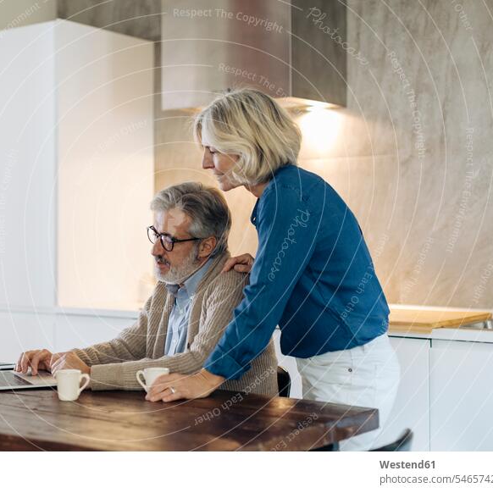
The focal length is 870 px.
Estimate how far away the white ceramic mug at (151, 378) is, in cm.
181.2
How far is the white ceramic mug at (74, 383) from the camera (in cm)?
180.5
